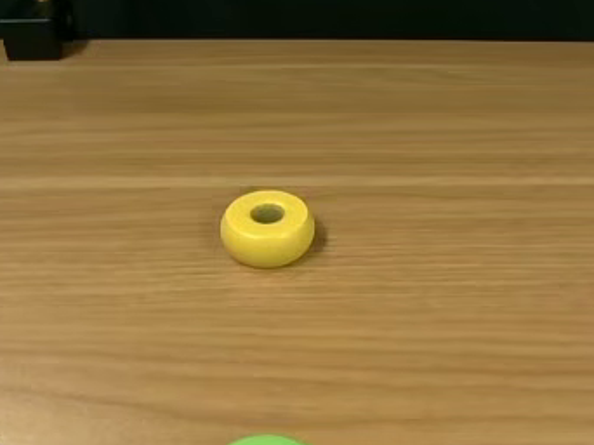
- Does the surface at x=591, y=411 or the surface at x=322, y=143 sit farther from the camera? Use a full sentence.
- When the surface at x=591, y=411 and the surface at x=322, y=143 are compared by camera distance, the farther is the surface at x=322, y=143.
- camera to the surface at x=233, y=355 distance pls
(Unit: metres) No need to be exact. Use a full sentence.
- The camera sees the surface at x=233, y=355 at a depth of 0.30 m.
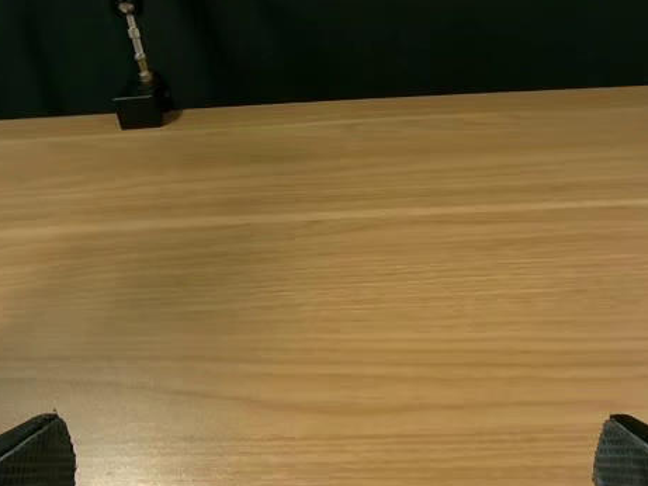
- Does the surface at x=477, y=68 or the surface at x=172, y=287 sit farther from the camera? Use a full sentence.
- When the surface at x=477, y=68 and the surface at x=172, y=287 are compared by camera distance, the farther is the surface at x=477, y=68.
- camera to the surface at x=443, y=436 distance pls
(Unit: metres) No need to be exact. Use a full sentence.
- The camera sees the surface at x=443, y=436 at a depth of 0.26 m.
